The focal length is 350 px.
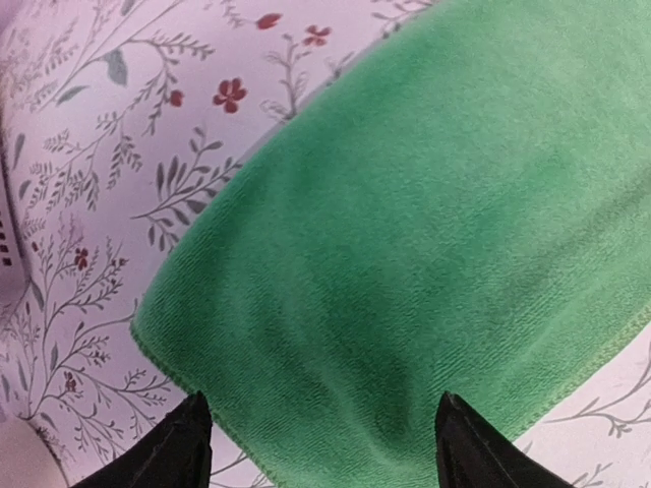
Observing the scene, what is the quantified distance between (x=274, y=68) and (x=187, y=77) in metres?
0.047

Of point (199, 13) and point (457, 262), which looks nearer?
point (457, 262)

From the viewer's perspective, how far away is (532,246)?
10.1 cm

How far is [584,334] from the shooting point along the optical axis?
0.096 m

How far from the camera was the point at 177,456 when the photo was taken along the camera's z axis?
69mm

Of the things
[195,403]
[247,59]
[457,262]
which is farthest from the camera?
[247,59]

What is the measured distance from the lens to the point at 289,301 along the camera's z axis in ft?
0.416

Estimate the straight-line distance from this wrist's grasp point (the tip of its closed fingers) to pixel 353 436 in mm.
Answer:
37

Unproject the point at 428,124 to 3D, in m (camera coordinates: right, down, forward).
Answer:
(0.037, -0.040, 0.112)

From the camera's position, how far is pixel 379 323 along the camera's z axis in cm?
11.8

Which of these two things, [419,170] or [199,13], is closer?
[419,170]

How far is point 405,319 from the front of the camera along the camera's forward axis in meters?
0.115

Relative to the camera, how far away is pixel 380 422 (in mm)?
116

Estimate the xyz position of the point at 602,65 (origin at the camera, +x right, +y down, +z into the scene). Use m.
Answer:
(0.107, -0.067, 0.091)

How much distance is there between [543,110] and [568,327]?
0.253 feet

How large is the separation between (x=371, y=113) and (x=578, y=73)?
0.271 ft

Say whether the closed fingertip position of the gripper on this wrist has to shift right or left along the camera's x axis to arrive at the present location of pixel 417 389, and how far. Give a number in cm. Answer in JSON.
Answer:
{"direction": "right", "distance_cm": 3.4}

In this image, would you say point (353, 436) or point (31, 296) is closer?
point (353, 436)

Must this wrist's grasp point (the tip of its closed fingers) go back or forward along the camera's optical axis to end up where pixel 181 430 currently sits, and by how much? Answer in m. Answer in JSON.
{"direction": "back", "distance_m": 0.021}

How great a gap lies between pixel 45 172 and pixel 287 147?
0.606 ft

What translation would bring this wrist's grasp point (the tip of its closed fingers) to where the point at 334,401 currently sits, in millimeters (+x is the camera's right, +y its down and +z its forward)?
(4, 9, 28)

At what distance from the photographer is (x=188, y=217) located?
146 millimetres

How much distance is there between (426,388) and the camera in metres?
0.112

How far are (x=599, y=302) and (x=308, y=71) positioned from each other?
0.142m

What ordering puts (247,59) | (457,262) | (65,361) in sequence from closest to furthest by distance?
(457,262)
(247,59)
(65,361)

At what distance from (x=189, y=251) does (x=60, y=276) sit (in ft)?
0.398

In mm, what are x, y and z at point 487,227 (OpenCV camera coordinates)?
(55, -4, 107)
